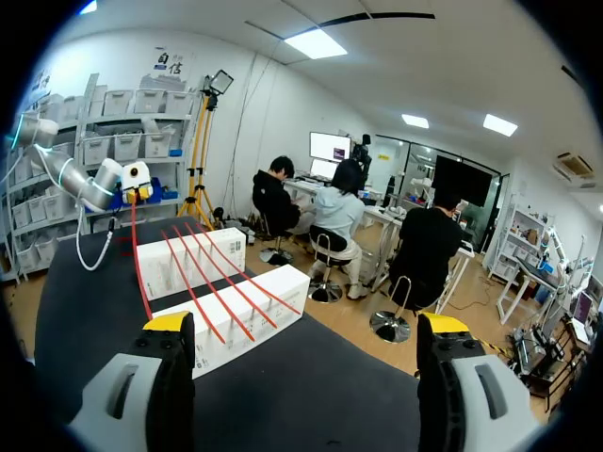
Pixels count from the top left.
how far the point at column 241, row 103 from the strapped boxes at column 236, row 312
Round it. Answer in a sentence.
The distance of the point at column 241, row 103 from the strapped boxes at column 236, row 312 is about 2.8 m.
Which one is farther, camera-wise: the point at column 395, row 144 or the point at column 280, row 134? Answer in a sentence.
Of the two, the point at column 395, row 144 and the point at column 280, row 134, the farther is the point at column 395, row 144.
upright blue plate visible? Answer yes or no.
no
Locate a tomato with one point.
I don't see the tomato anywhere in the frame.
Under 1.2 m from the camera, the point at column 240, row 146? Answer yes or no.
no
